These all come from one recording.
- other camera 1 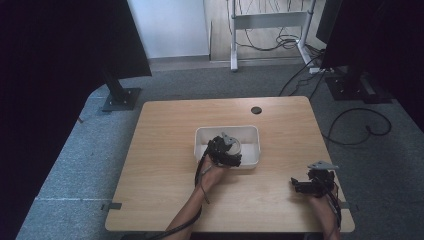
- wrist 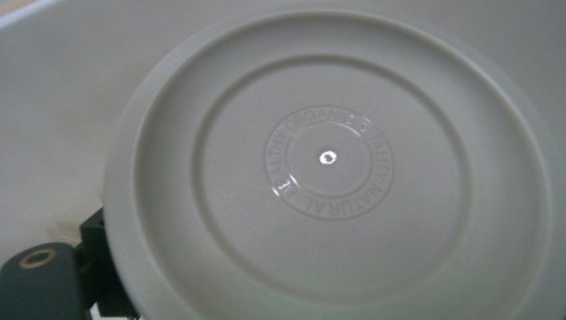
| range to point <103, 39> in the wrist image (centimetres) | 9 |
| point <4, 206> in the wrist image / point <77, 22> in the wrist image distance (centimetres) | 7 |
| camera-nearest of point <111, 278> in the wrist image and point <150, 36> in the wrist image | point <111, 278> in the wrist image |
